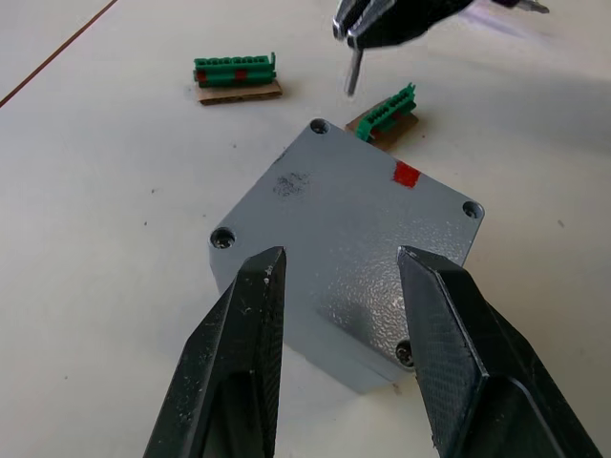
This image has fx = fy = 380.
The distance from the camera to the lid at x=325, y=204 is 0.134 m.
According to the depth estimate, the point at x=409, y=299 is 0.094 m from the camera.
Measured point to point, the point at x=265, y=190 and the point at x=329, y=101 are 0.131 m apart.
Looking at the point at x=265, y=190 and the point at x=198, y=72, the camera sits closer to the point at x=265, y=190.
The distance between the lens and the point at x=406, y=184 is 0.143 m.
